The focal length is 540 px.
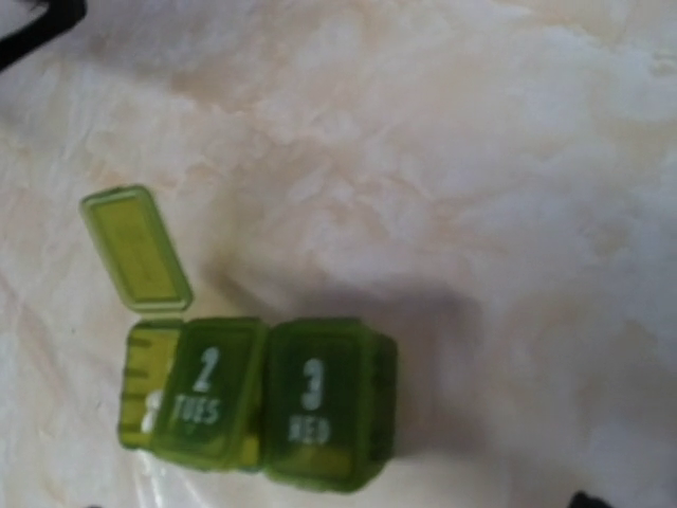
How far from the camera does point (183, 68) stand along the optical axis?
0.728 feet

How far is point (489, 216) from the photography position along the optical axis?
14.3 cm

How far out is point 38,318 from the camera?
229 mm

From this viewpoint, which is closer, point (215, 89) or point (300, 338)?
point (300, 338)

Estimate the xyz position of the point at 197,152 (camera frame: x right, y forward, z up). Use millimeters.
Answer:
(-53, 203, 39)

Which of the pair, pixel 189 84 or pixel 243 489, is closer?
pixel 243 489

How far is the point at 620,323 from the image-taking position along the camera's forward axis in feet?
0.40

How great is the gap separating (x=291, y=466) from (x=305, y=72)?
132mm

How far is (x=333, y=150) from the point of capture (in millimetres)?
173

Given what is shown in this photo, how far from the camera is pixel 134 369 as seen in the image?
163 mm

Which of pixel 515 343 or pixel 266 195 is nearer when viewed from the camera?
pixel 515 343

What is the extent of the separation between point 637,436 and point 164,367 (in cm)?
13.1

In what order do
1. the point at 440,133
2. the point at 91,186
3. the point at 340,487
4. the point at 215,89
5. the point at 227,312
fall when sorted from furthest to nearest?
the point at 91,186, the point at 215,89, the point at 227,312, the point at 440,133, the point at 340,487

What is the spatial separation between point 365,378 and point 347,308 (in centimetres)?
3.6

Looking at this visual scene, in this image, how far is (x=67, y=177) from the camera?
0.24 meters

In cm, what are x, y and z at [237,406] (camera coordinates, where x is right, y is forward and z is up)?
(-2.3, 12.9, -3.7)

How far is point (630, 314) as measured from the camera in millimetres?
120

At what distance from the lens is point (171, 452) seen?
13.1 cm

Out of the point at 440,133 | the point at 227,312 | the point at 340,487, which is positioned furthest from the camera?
the point at 227,312

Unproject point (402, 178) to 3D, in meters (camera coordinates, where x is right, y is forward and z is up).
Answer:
(0.020, 0.158, 0.023)

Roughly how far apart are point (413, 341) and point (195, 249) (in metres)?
0.09

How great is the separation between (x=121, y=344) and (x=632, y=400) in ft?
0.57

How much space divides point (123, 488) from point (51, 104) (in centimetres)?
20.7
